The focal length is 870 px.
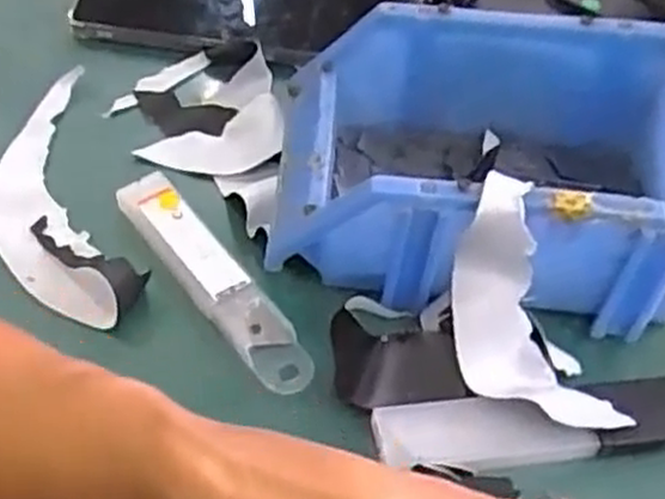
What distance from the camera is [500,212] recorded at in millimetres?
328

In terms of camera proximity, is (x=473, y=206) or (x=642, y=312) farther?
(x=642, y=312)

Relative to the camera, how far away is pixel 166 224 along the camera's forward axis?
0.39 metres

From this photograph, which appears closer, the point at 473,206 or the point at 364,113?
the point at 473,206

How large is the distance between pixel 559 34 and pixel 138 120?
0.21 metres

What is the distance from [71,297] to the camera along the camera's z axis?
372 mm

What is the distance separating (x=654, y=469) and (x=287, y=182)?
0.601 ft

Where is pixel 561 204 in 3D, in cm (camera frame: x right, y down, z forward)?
(8.2, -1.7, 32.8)

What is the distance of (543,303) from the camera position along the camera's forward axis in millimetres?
384

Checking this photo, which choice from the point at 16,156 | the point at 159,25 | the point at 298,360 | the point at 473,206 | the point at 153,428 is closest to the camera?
the point at 153,428

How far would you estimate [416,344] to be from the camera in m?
0.36

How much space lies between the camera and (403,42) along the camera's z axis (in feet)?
1.33

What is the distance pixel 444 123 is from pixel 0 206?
0.732 ft

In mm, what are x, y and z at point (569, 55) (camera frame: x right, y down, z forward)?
(108, -90, 411)

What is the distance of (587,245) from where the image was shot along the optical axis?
0.35m

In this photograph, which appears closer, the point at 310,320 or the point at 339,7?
the point at 310,320

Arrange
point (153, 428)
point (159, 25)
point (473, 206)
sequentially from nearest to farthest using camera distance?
1. point (153, 428)
2. point (473, 206)
3. point (159, 25)

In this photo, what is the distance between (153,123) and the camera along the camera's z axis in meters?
0.44

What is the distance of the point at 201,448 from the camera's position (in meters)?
0.22

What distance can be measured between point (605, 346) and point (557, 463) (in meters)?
0.06

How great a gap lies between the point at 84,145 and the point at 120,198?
0.169 ft

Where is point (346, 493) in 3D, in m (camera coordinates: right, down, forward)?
(0.002, 0.056, 0.208)

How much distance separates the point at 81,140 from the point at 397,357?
0.650 feet
